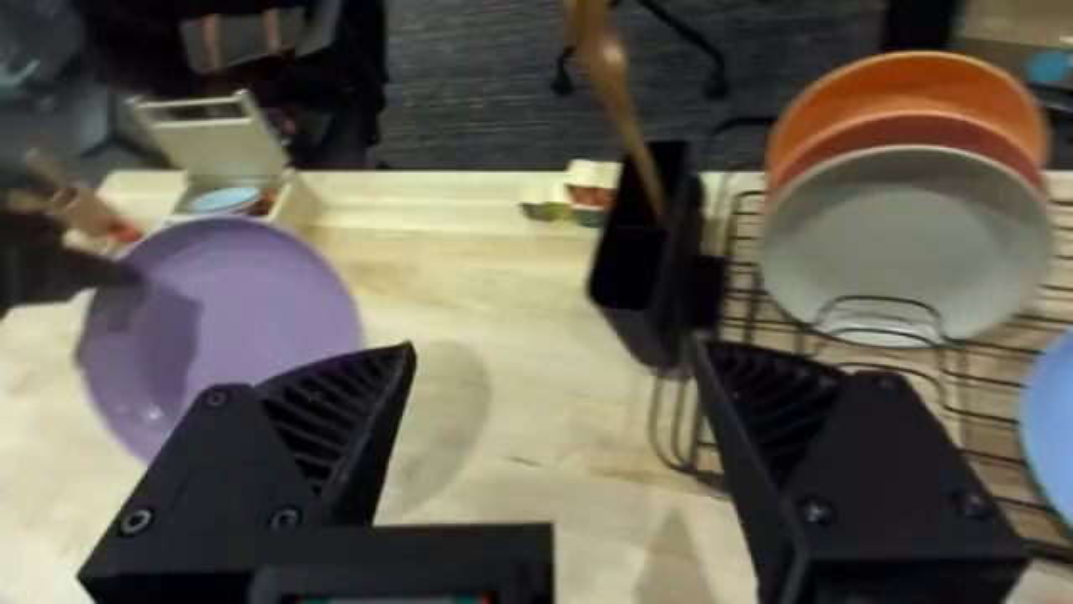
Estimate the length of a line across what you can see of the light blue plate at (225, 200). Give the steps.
True size ≈ 8.8 cm
Opposite edges: (189, 204), (259, 196)
Size in the image = √((259 − 189)² + (204 − 196)²) = 70 px
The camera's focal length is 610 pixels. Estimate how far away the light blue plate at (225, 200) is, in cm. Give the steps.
Distance = focal length × true size / size in the image = 610 × 8.8 / 70 = 76.7 cm
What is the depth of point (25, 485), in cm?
67.2
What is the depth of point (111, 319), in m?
0.401
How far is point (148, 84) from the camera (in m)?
1.373
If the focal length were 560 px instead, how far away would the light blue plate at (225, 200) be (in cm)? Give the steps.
Distance = focal length × true size / size in the image = 560 × 8.8 / 70 = 70.4 cm
